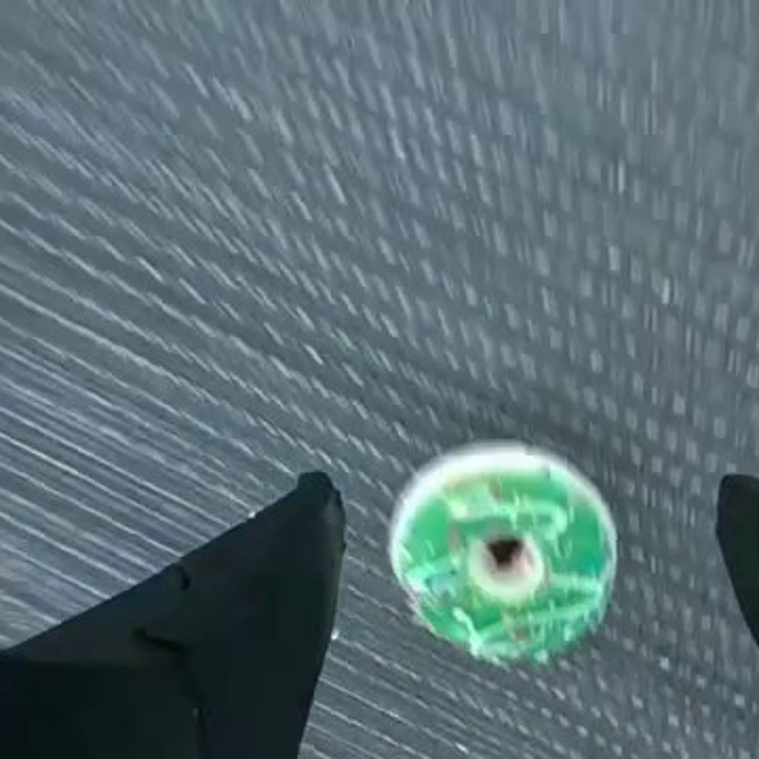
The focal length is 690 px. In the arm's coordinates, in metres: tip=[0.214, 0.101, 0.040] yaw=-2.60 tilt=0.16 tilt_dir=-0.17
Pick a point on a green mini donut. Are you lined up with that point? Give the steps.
Green mini donut: at (500, 553)
Spot straight below the gripper: (542, 411)
Gap right in the image: about -0.008 m
Gap up in the image: about -0.027 m
Image right, in the arm's axes = (cos(yaw), sin(yaw)) = (cos(-2.60), sin(-2.60)) = (-0.857, -0.516)
Image up, in the arm's axes = (-sin(yaw), cos(yaw)) = (0.516, -0.857)
Move = gap right * image right + gap up * image up = -0.008 * (-0.857, -0.516) + (-0.027) * (0.516, -0.857) = (-0.007, 0.027) m
New position = tip + move = (0.214, 0.101) + (-0.007, 0.027) = (0.207, 0.128) m
Distance to move = sqrt((-0.007)^2 + 0.027^2) = 0.028 m
Lined up (within 0.02 m)? 0.028 >= 0.02, so no
